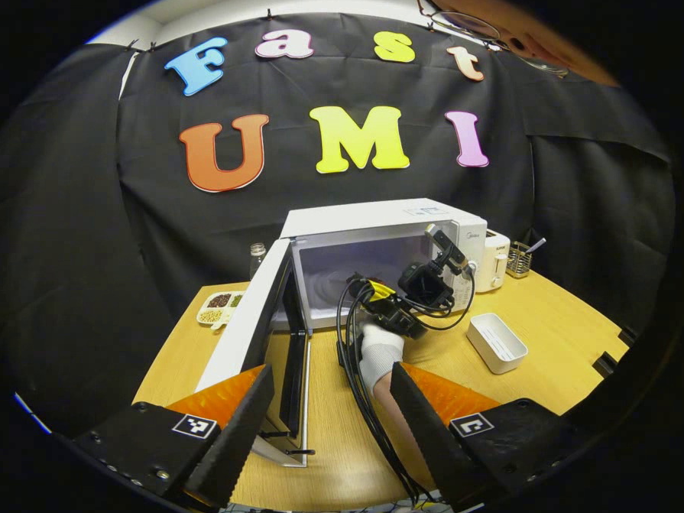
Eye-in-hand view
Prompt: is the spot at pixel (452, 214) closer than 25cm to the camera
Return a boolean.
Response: false

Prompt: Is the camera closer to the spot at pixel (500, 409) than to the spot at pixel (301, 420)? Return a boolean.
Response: true

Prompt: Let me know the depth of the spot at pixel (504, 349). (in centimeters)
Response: 36.0cm

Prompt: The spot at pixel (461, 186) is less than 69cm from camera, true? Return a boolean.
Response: false

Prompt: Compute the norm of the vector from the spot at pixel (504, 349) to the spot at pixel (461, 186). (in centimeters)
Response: 75.4cm

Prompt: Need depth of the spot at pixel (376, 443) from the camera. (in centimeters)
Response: 23.7cm

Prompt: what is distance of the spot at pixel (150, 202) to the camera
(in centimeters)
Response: 61.6cm

